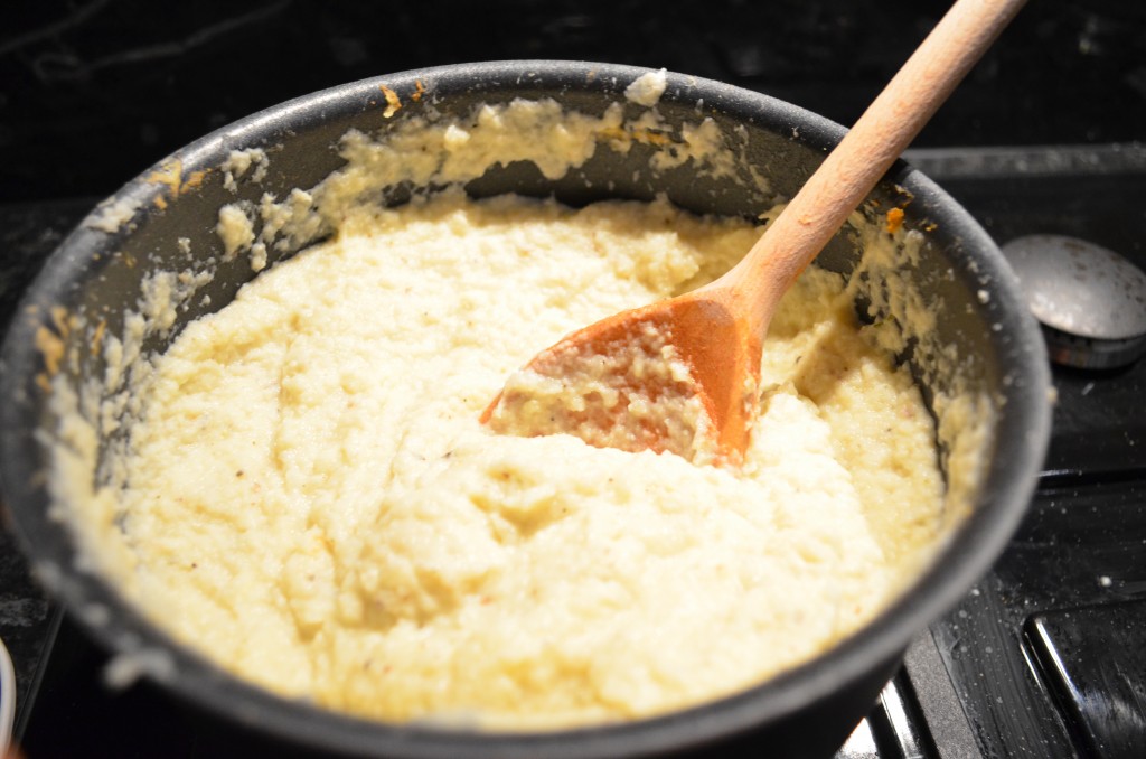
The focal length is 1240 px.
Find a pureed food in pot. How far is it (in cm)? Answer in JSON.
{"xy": [466, 522], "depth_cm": 26.3}
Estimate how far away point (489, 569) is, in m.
0.257
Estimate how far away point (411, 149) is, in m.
0.324
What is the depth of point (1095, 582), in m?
0.315
